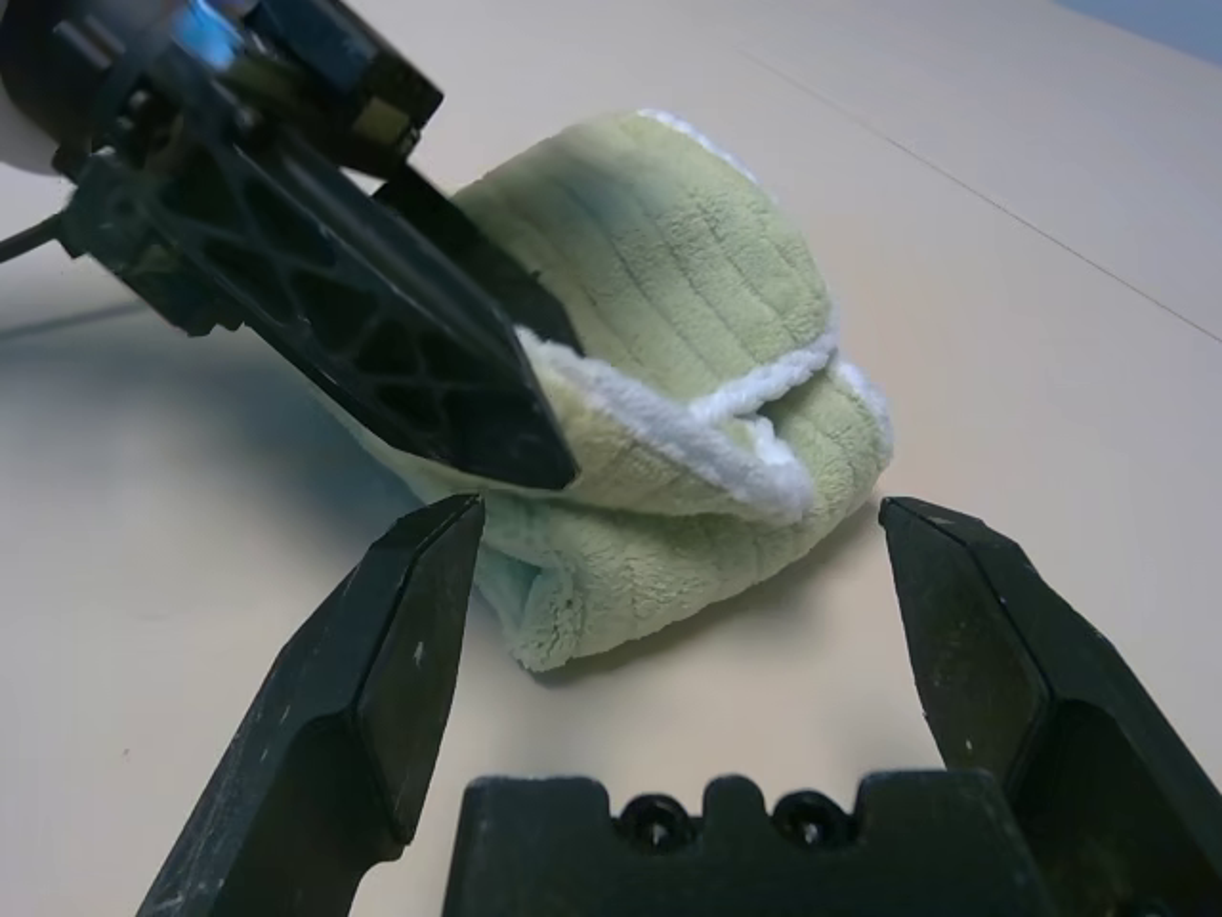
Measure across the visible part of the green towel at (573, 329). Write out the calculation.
Actual size ≈ 12.1 cm
Edge pixels: (471, 186), (755, 582)
Apparent size = sqrt((755 - 471)^2 + (582 - 186)^2) = 487 px
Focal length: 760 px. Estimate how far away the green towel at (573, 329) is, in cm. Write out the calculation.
Depth = focal length * actual size / apparent size = 760 * 12.1 / 487 = 18.9 cm
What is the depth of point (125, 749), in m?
0.15
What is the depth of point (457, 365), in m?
0.13
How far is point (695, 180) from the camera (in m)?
0.18
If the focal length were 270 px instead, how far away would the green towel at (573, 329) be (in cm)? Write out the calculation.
Depth = focal length * actual size / apparent size = 270 * 12.1 / 487 = 6.7 cm
